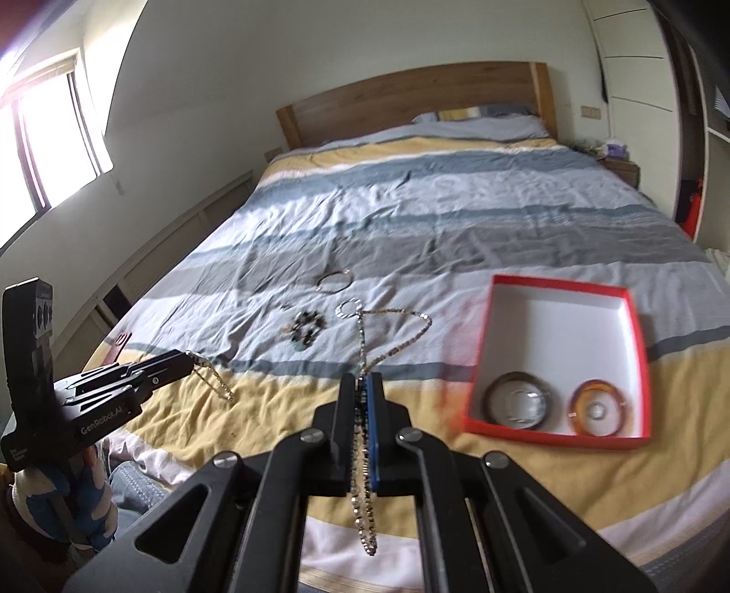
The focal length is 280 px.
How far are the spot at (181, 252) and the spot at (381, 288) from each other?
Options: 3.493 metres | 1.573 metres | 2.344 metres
1.573 metres

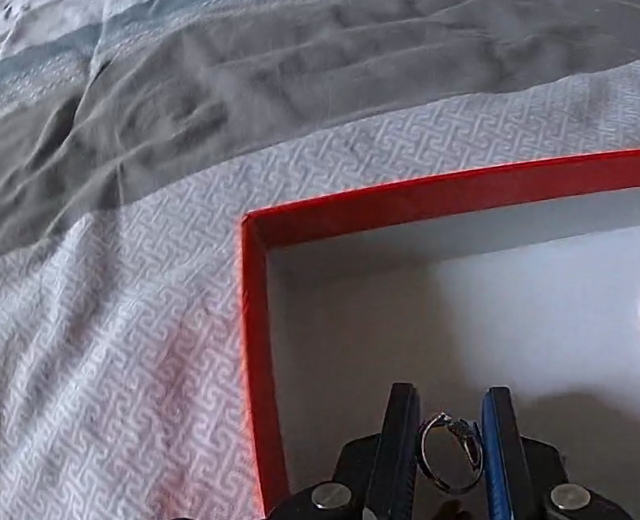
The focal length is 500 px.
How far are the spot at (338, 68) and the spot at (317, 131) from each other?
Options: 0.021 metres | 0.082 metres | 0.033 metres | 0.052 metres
0.052 metres

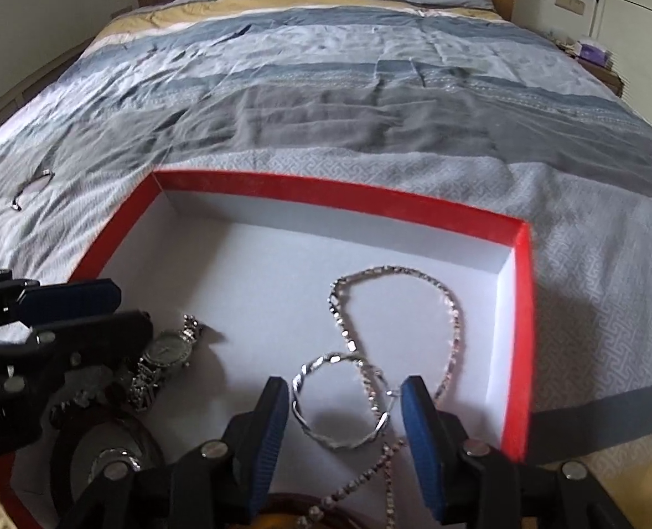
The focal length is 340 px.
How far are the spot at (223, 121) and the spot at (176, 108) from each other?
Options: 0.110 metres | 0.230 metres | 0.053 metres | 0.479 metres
0.110 metres

